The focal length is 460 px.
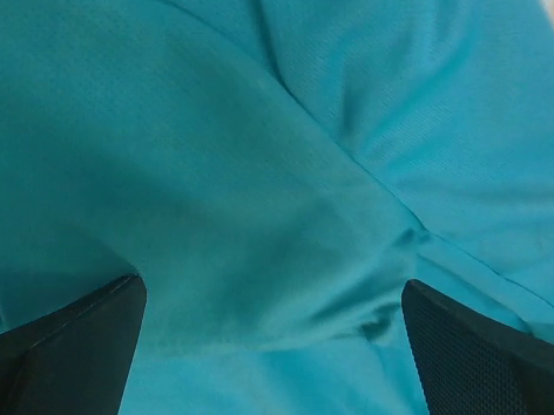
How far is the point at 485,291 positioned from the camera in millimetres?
247

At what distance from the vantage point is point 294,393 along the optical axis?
0.226 metres

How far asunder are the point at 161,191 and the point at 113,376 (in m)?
0.054

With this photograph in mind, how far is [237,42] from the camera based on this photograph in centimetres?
12.8

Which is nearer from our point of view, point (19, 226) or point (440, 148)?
point (19, 226)

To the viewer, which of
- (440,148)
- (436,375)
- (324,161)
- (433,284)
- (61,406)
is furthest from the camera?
(433,284)

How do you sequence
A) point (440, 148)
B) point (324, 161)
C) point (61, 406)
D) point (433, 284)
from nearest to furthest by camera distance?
point (61, 406) < point (324, 161) < point (440, 148) < point (433, 284)

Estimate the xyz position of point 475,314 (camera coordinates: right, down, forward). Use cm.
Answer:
(4.8, 2.6, 10.9)

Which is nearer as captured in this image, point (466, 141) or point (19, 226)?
point (19, 226)

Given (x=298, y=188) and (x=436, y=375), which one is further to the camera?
(x=298, y=188)

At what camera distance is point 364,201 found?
169 millimetres

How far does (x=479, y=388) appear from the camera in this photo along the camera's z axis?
0.091 metres

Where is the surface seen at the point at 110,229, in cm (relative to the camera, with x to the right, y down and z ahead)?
(-4.9, 0.6, 13.5)

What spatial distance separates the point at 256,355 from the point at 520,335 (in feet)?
0.428

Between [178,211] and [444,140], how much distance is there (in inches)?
3.99

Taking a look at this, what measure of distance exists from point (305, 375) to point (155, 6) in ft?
0.583

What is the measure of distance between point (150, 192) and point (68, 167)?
0.024 meters

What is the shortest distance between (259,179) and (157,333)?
0.066 m

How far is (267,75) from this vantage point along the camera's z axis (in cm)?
13.2

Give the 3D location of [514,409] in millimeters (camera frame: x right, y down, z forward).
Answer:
(41, 35, 78)

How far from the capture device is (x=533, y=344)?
9.1 centimetres

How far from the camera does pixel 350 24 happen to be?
130 mm

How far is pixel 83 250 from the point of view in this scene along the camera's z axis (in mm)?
133
